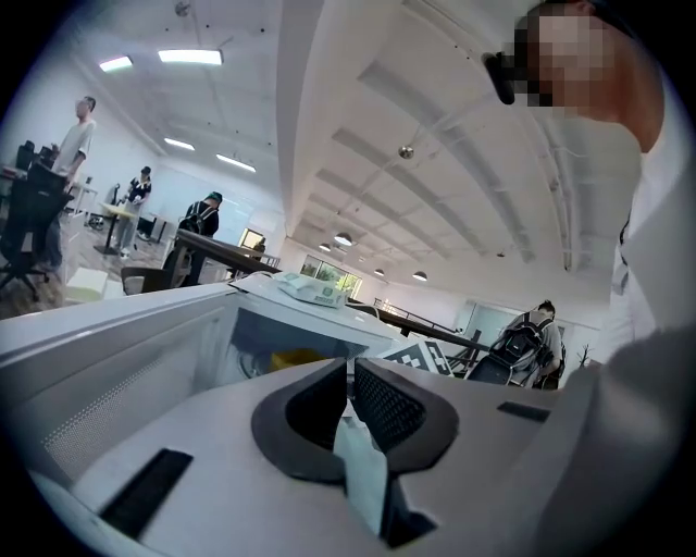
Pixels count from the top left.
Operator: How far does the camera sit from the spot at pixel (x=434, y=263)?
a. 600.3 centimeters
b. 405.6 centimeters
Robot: a. 600.3 centimeters
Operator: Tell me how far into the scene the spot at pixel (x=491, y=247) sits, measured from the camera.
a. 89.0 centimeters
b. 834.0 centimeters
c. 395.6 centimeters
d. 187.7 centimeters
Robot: c. 395.6 centimeters
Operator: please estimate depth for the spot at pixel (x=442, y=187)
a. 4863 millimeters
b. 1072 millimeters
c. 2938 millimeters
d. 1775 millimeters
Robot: c. 2938 millimeters
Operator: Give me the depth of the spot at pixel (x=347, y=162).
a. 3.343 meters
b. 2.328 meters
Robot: a. 3.343 meters
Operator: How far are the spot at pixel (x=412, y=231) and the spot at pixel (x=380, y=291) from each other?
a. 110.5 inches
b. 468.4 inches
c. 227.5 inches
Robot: a. 110.5 inches
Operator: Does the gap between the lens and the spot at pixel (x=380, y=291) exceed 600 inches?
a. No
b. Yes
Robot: a. No
